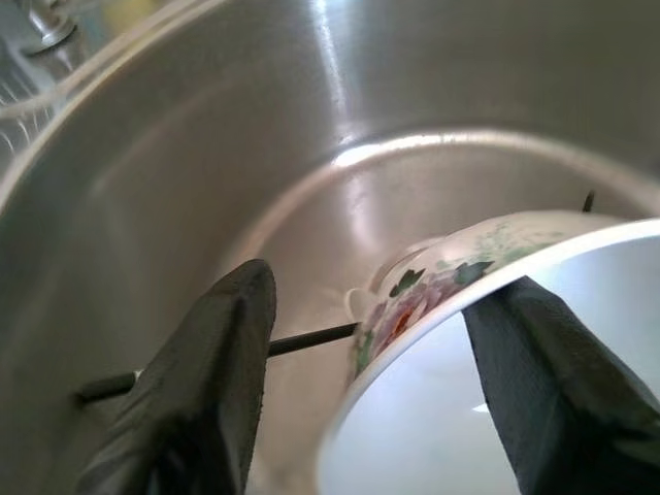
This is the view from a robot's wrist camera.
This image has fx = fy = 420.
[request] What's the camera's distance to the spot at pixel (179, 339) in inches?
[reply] 2.7
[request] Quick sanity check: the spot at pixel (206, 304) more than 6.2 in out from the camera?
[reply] Nope
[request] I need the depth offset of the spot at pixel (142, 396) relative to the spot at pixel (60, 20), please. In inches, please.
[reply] -7.7
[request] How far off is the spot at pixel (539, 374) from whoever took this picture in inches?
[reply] 2.6
